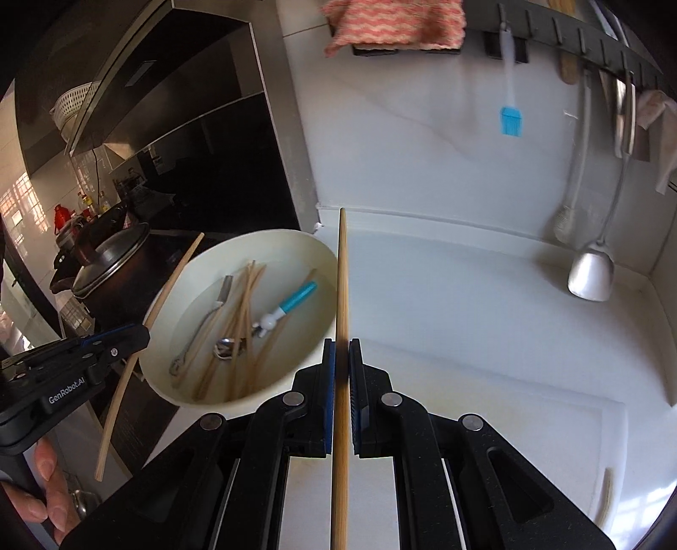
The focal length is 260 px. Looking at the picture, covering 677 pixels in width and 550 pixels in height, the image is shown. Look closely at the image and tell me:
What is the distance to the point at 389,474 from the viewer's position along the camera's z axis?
190mm

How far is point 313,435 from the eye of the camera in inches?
2.65

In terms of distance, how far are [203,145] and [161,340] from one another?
0.377 metres

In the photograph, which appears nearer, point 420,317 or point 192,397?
point 192,397

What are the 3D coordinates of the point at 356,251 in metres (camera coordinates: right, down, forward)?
(0.028, -0.064, 0.452)

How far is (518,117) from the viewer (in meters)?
0.210

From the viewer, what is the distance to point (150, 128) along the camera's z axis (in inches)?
16.78

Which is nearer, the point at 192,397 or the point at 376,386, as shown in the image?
the point at 376,386

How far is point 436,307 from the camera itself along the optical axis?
1.098ft

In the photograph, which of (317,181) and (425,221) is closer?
(425,221)

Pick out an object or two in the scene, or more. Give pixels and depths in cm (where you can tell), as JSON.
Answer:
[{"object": "spoon", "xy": [226, 348], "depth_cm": 29.4}, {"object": "dark lidded pot", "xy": [110, 262]}, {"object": "steel fork", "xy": [203, 321], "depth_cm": 35.0}, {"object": "ladle", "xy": [590, 277]}, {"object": "blue brush", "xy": [511, 120], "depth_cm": 21.8}, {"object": "pink cloth", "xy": [393, 21]}]

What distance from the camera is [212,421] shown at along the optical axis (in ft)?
0.209

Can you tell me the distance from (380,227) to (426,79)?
0.286 metres

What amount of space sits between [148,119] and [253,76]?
0.383m

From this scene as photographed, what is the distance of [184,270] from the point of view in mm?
365

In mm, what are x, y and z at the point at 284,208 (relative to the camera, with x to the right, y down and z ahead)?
(-101, -146, 450)

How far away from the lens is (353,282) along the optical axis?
0.395m

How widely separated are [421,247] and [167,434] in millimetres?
491
